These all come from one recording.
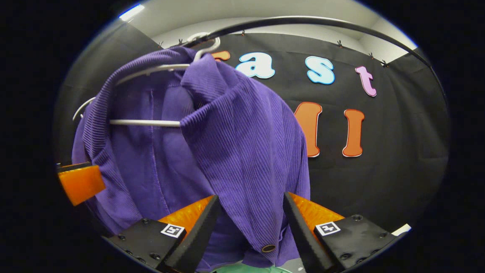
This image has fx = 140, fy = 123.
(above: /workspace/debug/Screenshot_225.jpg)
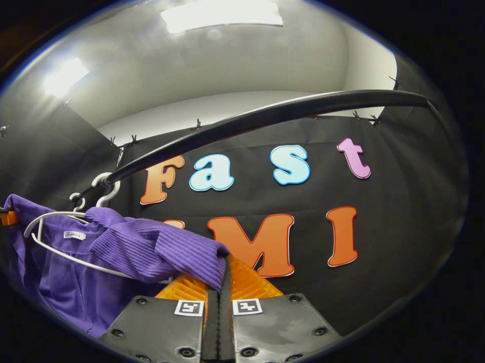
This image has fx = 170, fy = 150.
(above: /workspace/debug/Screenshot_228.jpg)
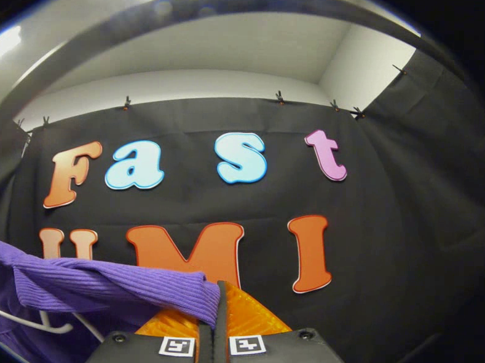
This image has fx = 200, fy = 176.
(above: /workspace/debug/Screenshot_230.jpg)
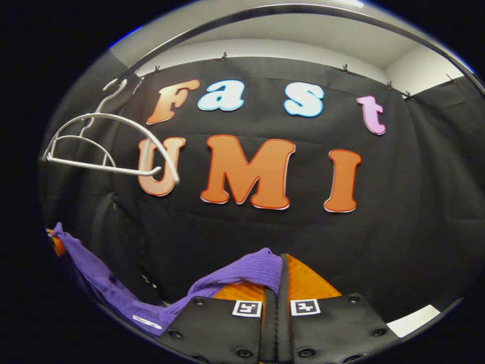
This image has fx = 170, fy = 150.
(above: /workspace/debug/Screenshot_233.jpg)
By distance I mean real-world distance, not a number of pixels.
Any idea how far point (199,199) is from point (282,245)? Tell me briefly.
41.6 cm or so.

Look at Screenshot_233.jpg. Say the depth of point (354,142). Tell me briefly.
Roughly 62.2 cm.

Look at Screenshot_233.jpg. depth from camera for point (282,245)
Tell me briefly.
61.0 cm, roughly.

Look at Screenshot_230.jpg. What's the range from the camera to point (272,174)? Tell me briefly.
Somewhere near 74.1 cm.

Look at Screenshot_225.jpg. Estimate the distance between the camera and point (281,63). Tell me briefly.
Roughly 70.0 cm.

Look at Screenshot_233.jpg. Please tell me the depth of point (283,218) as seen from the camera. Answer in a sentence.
I'd estimate 62.5 cm.

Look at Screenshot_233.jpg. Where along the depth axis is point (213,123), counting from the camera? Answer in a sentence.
I'd estimate 71.2 cm.

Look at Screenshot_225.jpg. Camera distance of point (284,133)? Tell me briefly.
Depth: 20.4 cm.

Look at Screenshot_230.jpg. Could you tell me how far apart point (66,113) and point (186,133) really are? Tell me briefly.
Somewhere around 145.2 cm.

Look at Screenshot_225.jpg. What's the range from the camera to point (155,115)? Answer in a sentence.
That's 17.2 cm.

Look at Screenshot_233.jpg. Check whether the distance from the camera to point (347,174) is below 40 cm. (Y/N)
N.

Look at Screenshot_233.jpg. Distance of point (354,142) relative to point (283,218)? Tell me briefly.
53.5 cm

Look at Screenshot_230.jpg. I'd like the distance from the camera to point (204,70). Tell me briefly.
Around 170.8 cm.

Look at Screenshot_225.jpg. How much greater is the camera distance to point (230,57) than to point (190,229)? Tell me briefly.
68.8 cm farther.

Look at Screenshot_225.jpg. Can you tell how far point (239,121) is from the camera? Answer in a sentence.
The depth is 17.7 cm.

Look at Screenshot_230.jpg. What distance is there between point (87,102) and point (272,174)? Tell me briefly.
177.6 cm

